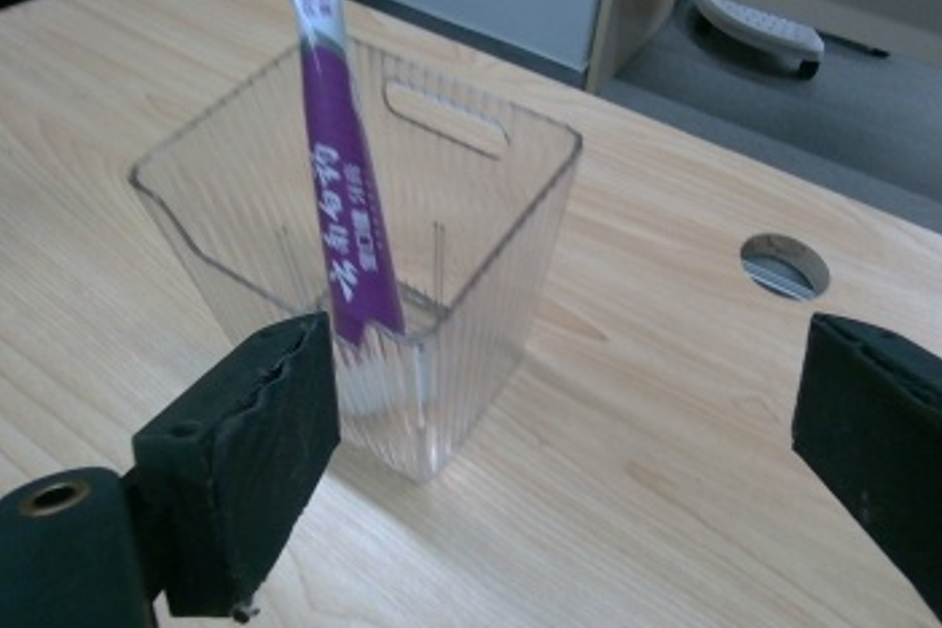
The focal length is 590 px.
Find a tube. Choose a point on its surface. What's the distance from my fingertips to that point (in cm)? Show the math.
Where the fingertips would meet: at (563, 339), depth ~ 11.2 cm
Tube: at (347, 186), depth ~ 19.2 cm
Ahead = object depth - fingertip depth = 19.2 - 11.2 = 8.0 cm
Right of the fingertips ~ -6.5 cm
Down from the fingertips ~ -4.6 cm
Distance = sqrt(ahead**2 + right**2 + down**2) = sqrt(8.0**2 + (-6.5)**2 + (-4.6)**2) = 11.3 cm
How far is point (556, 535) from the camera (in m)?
0.219
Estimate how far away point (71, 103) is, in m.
0.354
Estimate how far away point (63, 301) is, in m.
0.266
